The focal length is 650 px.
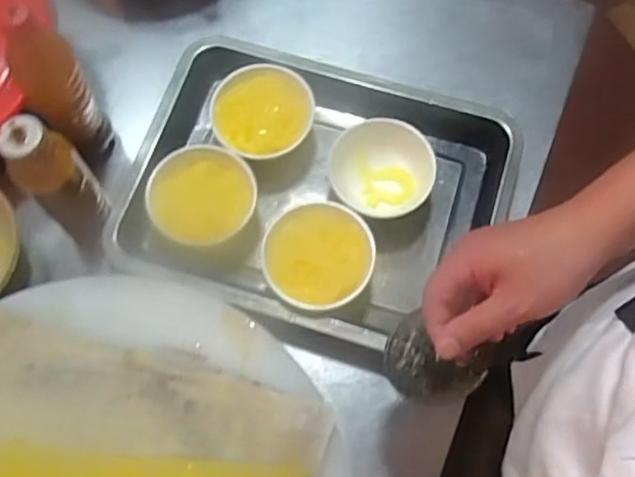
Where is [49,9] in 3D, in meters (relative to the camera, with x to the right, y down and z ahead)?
(-0.305, -0.261, 0.743)

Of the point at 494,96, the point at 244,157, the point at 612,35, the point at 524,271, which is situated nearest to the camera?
the point at 524,271

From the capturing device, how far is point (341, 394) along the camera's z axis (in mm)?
659

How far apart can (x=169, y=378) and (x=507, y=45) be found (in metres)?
0.563

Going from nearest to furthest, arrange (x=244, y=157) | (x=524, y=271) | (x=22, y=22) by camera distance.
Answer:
(x=524, y=271) → (x=22, y=22) → (x=244, y=157)

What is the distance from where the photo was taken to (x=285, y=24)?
82.0cm

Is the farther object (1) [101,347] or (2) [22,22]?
(1) [101,347]

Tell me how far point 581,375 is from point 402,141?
342 mm

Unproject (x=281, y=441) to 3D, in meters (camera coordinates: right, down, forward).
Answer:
(-0.032, 0.179, 0.575)

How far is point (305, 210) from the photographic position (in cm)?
66.3

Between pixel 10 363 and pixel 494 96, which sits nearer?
pixel 10 363

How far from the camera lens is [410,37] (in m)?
0.810

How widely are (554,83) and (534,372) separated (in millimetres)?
376

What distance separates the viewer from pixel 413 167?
0.720m

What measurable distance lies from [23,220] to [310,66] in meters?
0.360

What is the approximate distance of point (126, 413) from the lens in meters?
0.587

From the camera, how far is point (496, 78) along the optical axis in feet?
2.586

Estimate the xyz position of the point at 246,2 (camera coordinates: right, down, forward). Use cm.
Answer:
(-9.2, -30.6, 84.4)

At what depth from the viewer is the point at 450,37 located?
0.814 m

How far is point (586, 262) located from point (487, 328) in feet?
0.262

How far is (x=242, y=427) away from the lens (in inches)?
22.93

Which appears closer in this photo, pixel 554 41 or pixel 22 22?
pixel 22 22

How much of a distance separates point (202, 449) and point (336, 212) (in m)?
0.260
